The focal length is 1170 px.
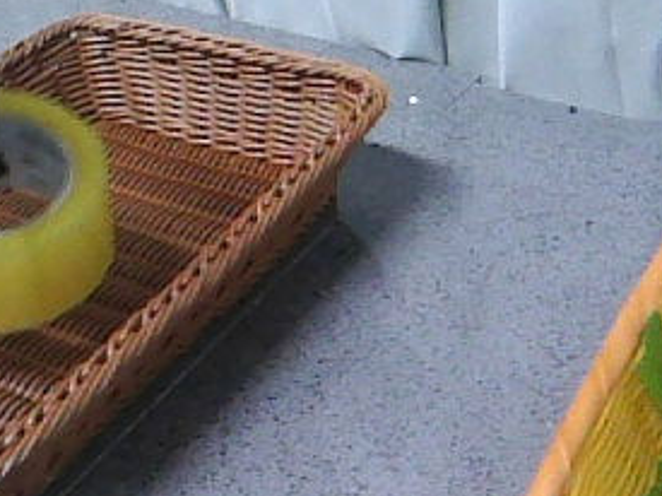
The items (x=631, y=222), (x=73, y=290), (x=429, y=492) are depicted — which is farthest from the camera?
(x=631, y=222)

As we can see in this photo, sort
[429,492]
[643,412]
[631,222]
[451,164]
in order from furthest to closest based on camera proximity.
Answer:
[451,164], [631,222], [429,492], [643,412]

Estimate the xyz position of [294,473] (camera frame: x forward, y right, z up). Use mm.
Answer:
(519, -16, -100)

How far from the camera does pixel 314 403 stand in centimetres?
55.2

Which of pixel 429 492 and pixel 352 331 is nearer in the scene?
pixel 429 492

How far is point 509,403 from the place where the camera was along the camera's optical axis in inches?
21.16

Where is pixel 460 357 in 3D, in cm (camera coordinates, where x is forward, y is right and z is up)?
(56.7, 6.3, -5.3)

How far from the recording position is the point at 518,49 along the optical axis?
28.77 inches

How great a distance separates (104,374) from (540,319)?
22.0 cm

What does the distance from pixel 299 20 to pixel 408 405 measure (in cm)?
37.6

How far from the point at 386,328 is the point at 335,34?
0.301m

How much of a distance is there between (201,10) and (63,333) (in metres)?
0.361

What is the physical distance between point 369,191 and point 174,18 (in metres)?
0.273

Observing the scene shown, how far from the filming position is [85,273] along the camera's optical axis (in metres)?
0.563

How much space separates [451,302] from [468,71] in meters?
0.237

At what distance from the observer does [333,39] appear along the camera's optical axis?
0.829 m

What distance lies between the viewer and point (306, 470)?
1.703ft

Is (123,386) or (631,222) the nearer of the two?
(123,386)

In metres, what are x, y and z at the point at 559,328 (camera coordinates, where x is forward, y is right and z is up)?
(0.574, 0.113, -0.040)

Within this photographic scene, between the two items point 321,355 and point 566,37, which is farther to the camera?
point 566,37

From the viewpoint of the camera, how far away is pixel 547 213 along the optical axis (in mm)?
651

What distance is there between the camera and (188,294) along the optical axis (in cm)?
52.0

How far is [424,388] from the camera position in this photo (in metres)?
0.551
